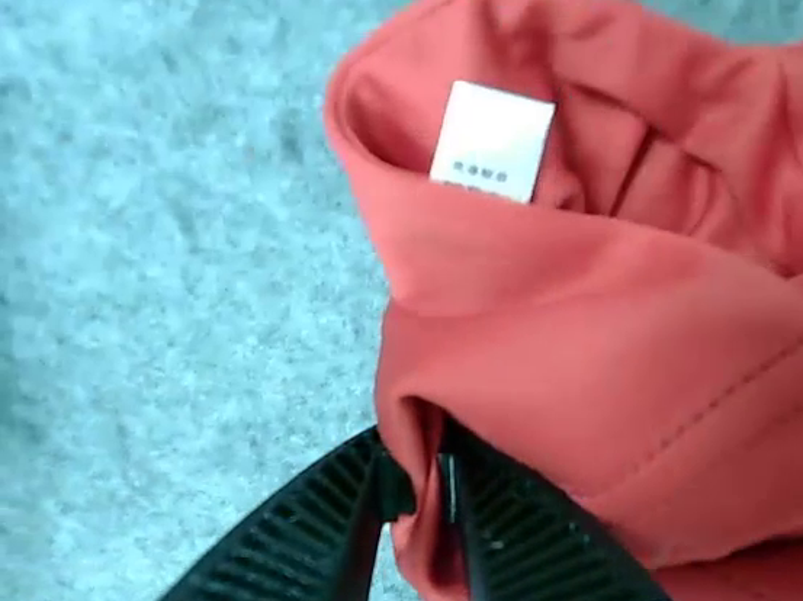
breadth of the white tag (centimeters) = 1.7
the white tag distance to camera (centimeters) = 10.5
